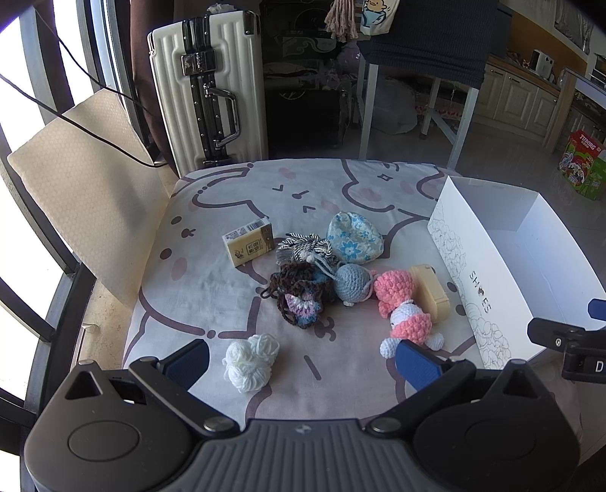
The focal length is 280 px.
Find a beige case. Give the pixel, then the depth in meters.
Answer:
(431,293), 0.355 meters

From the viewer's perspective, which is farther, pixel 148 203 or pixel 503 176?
pixel 503 176

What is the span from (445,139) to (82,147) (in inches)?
56.28

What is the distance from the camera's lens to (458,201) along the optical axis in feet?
1.232

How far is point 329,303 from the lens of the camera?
1.283 feet

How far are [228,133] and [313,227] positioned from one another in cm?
31.7

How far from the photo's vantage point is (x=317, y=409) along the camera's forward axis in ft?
0.998

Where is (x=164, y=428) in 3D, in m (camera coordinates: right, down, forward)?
(-0.033, 0.036, 0.055)

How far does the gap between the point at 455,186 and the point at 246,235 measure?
13.09 inches

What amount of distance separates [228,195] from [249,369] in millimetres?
379

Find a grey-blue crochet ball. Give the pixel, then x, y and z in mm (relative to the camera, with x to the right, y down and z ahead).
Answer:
[353,281], at (65, 7, 354)

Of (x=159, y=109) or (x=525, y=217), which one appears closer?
(x=525, y=217)

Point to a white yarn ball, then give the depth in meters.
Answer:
[251, 361], 0.302 meters

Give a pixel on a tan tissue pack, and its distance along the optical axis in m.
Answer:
[248,242], 0.412 m

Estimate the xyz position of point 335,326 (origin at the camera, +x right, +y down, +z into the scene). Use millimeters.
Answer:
(44, 67, 371)

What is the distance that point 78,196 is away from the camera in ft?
1.001

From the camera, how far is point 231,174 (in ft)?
1.929

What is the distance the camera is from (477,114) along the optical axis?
1344 mm

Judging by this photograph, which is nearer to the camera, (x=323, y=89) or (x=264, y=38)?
(x=323, y=89)

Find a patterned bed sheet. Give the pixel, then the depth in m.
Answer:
(211, 287), 0.407 m

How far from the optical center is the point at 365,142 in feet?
2.786

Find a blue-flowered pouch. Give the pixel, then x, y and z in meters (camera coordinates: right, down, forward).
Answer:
(354,236), at (0.083, -0.062, 0.437)

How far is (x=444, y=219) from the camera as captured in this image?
1.391 ft
